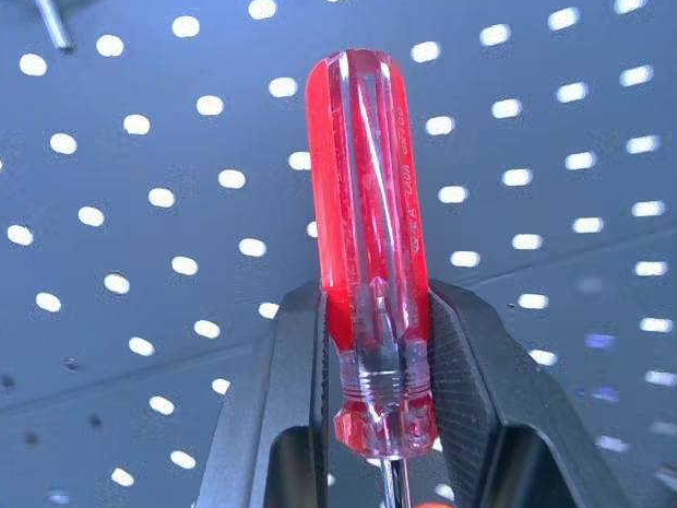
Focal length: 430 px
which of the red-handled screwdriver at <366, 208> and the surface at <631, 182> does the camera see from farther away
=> The surface at <631, 182> is more distant.
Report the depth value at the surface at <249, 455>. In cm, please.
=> 5.7 centimeters, roughly.
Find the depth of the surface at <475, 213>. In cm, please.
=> Approximately 14.3 centimeters.
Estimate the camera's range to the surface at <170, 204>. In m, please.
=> Approximately 0.138 meters.
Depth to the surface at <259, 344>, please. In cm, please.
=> It's roughly 7.3 centimeters from the lens.
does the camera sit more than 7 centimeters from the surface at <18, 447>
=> yes
